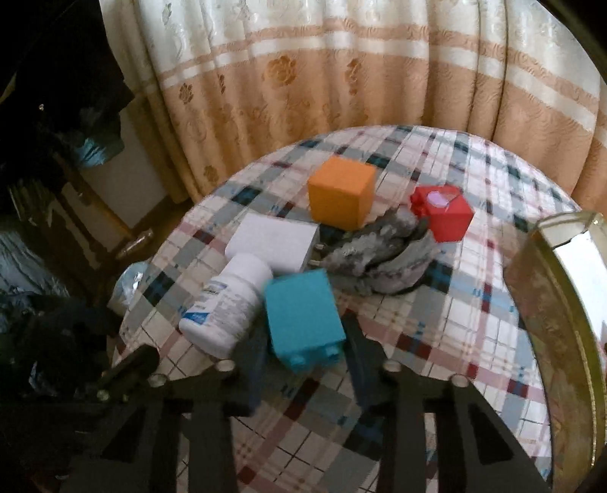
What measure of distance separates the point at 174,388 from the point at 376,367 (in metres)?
0.072

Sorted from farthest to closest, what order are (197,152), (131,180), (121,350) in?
(131,180), (197,152), (121,350)

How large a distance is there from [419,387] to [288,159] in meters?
0.231

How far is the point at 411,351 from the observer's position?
0.114 metres

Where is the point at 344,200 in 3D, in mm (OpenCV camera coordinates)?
(25, -40, 150)

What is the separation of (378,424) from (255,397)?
7.0 cm

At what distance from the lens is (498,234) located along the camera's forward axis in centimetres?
15.3

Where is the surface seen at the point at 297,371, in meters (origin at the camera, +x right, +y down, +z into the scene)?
(-0.004, 0.058, 0.114)

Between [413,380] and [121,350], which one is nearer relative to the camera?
[413,380]

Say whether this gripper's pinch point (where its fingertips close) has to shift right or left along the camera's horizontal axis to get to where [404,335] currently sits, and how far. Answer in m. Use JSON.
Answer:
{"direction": "right", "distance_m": 0.055}

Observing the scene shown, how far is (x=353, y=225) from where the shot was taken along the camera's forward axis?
16.4cm

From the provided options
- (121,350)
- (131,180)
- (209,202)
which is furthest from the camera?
(131,180)

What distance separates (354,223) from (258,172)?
0.384 ft

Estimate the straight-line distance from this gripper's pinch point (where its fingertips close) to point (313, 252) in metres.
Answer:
0.044

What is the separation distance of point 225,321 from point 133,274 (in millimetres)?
826

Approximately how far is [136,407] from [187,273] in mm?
116

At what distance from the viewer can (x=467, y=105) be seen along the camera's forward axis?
9.93 inches

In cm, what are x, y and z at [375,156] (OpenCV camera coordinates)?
(7.3, -11.1, 22.2)

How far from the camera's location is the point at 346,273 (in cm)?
12.4

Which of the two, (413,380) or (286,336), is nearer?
(413,380)

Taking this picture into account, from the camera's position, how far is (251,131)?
0.585 metres

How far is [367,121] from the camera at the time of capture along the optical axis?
0.442m

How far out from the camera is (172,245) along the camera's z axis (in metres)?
0.170

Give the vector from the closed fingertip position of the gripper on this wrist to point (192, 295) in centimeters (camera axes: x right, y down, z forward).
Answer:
(-7.6, -1.4, 1.2)

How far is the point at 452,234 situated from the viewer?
0.487 feet

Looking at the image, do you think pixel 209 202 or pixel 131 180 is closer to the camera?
pixel 209 202

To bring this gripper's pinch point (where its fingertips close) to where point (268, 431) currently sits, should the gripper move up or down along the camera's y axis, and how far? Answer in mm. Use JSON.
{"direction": "down", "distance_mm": 50}
